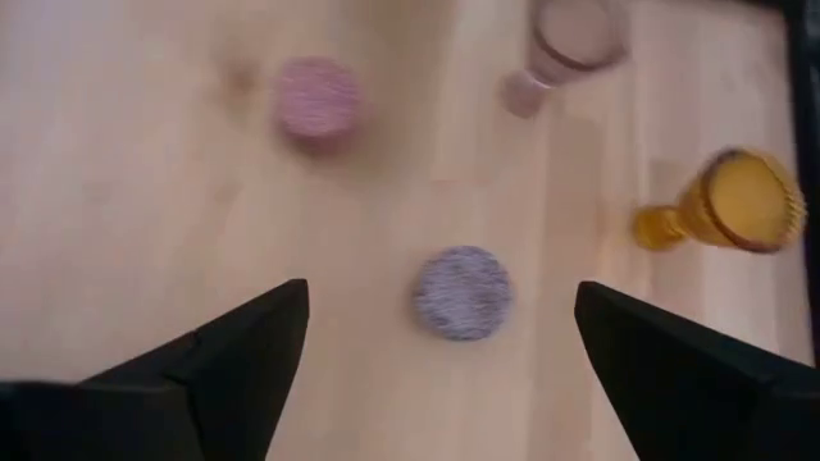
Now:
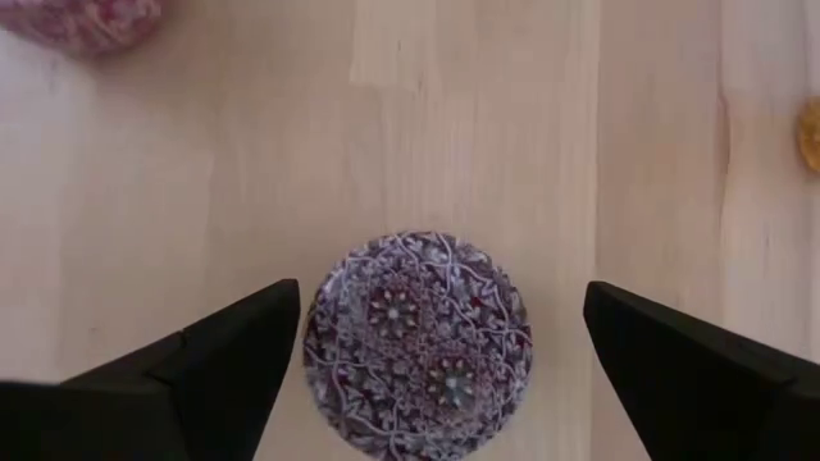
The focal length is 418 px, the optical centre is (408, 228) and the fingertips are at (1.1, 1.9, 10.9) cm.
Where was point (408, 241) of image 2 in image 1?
[463, 249]
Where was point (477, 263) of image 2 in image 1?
[492, 260]
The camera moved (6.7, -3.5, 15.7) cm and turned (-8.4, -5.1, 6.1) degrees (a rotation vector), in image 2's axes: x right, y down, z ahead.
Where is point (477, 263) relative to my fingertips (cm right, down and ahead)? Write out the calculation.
In image 1: (492, 260)
Lens distortion: small
Corrected for the turn = (492, 260) rotated by (8.4, 5.1, -6.1) degrees = (531, 187)
Disparity in y = 187 - 263 = -76 px
Pixels from centre = 187 - 228 = -41 px
Depth = (focal length · move down - pixels from centre · move ahead) / disparity = (418 · (-3.5) - (-41) · 15.7) / (-76) = (-1463 - (-643.7)) / (-76) = -819.3 / (-76) = 10.8 cm
Right of the camera = (x - centre x) · depth / focal length = (477 - 408) · 10.8 / 418 = 1.8 cm
Down from the camera = (y - centre y) · depth / focal length = (263 - 228) · 10.8 / 418 = 0.9 cm
Offset = (right, down, depth) - fingertips = (1.8, 0.9, 10.8) - (1.1, 1.9, 10.9) = (0.7, -1.0, -0.1) cm
Between the fingers? yes
